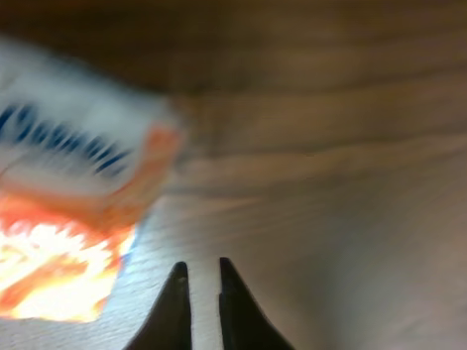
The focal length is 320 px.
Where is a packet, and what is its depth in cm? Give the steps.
Location: (52, 143)
Edge pixels: (30, 318), (60, 58)
Size in the image = √((60 - 30)² + (318 - 58)²) = 262 px
Real size ≈ 7.6 cm
Distance from the camera = focal length · real size / size in the image = 320 · 7.6 / 262 = 9.3 cm
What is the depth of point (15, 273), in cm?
8.6
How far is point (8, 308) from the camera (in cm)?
9.2
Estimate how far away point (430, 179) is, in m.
0.175
